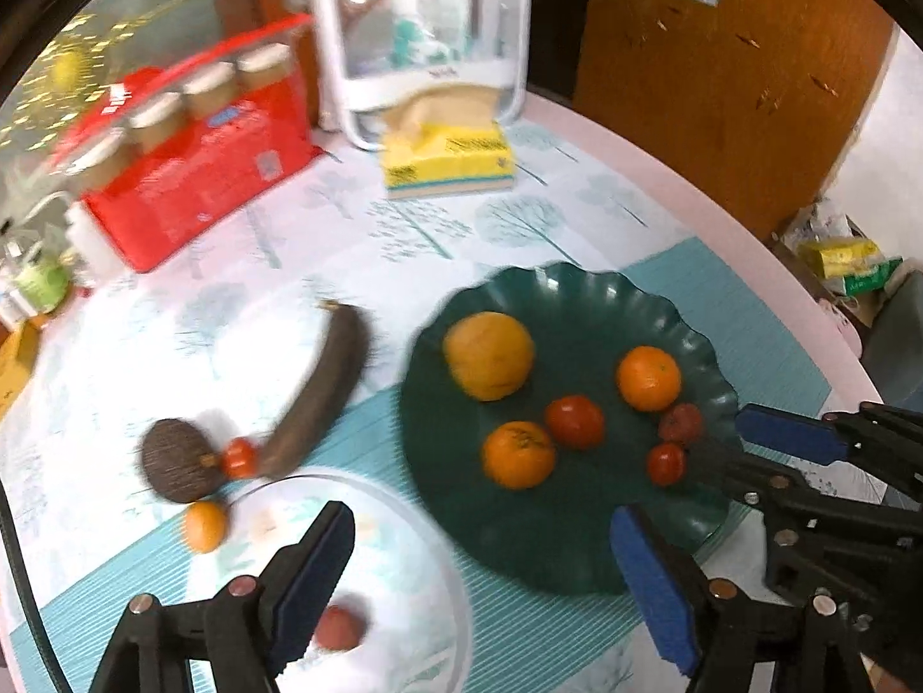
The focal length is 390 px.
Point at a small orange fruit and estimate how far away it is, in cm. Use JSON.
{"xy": [517, 455], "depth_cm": 21.4}
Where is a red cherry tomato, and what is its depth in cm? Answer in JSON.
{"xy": [574, 420], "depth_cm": 22.6}
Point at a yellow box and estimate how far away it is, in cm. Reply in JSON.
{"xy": [447, 158], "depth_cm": 33.2}
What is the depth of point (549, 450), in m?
0.22
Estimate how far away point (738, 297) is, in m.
0.33
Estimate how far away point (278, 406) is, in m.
0.26
